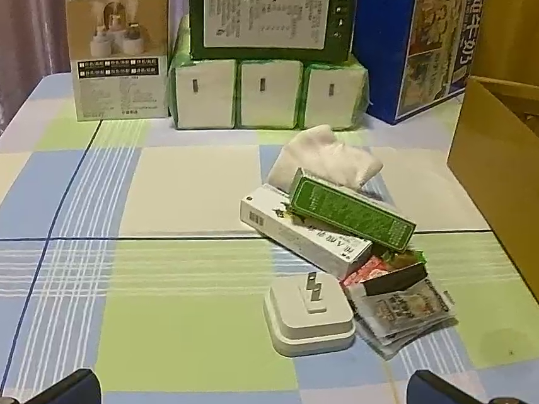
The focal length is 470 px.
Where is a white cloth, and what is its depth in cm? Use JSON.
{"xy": [318, 150], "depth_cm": 46.1}
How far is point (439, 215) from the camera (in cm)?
49.5
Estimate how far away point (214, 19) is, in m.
0.507
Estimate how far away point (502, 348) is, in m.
0.358
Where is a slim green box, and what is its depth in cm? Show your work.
Pixel: (342, 207)
Edge pixels: (293, 189), (411, 236)
Apparent span = √((411 - 293)² + (236 - 189)²) = 127 px
Real span ≈ 11.6 cm
Distance = focal length · real span / apparent span = 470 · 11.6 / 127 = 42.9 cm
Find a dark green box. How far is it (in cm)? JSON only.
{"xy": [258, 0], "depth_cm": 49.6}
